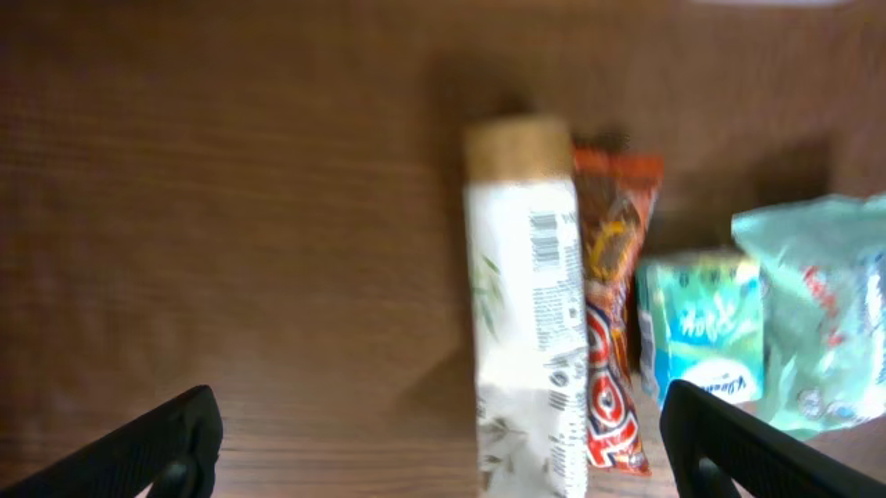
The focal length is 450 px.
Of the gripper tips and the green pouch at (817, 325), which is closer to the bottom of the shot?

the gripper tips

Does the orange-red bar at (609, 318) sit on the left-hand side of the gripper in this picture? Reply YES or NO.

NO

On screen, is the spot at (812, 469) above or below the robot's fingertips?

below

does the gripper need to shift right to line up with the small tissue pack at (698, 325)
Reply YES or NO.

YES

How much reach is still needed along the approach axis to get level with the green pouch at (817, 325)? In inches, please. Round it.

4

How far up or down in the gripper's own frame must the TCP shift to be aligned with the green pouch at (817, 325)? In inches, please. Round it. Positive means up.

-2

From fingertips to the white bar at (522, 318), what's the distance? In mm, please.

109

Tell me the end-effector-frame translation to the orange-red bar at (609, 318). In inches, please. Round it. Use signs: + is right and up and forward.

3, -2, 4

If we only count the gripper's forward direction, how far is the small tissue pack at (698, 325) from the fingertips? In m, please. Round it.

0.11

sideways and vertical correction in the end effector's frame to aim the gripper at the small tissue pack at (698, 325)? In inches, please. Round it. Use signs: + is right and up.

5, -2

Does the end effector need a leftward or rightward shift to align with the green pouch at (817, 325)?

right

